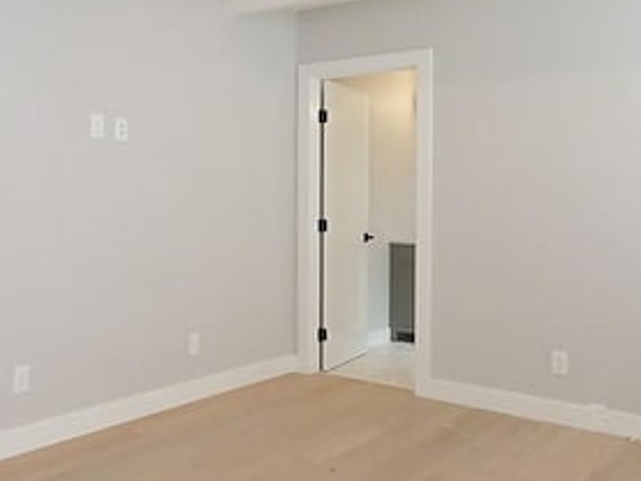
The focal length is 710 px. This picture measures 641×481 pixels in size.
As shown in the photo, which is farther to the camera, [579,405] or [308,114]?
[308,114]

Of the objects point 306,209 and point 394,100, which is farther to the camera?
point 394,100

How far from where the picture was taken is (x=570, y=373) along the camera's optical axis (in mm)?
4149

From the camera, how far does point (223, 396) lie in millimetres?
4453

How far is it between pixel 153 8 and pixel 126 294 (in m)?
1.65

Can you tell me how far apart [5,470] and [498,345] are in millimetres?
2773

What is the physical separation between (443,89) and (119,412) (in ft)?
8.85

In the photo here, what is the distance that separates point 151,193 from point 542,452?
245 centimetres

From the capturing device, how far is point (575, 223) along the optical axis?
4.12m

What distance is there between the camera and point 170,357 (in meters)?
4.16

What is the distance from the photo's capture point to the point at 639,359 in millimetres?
3966

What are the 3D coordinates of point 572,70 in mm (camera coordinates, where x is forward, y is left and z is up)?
(4072, -1363, 943)

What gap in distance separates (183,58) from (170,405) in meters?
2.07

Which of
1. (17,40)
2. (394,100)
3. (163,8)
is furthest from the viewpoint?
(394,100)

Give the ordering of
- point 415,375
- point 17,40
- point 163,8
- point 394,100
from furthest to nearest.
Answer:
1. point 394,100
2. point 415,375
3. point 163,8
4. point 17,40

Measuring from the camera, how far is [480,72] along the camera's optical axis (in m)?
4.33

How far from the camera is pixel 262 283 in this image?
4872mm

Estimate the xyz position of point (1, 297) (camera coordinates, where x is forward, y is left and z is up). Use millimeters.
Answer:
(3218, 1510, -266)

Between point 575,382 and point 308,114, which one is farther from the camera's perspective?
point 308,114

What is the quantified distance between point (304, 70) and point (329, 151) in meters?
0.60

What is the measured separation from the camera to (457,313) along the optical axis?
14.7ft

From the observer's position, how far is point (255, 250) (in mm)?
4807

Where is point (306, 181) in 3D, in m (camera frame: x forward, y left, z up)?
(5.05, 0.12, 0.42)
